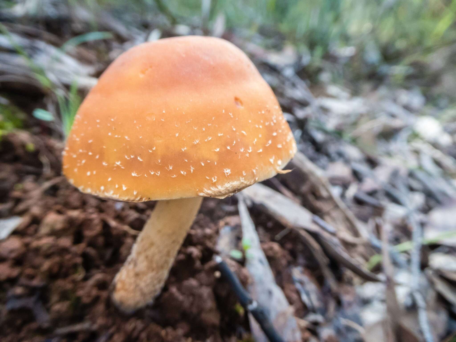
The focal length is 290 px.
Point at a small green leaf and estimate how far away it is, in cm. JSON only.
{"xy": [86, 39], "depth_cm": 15.7}
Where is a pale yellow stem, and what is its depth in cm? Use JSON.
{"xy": [154, 253], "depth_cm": 9.5}
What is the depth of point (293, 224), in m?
0.12
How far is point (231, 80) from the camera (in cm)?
7.7
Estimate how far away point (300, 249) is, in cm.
12.6
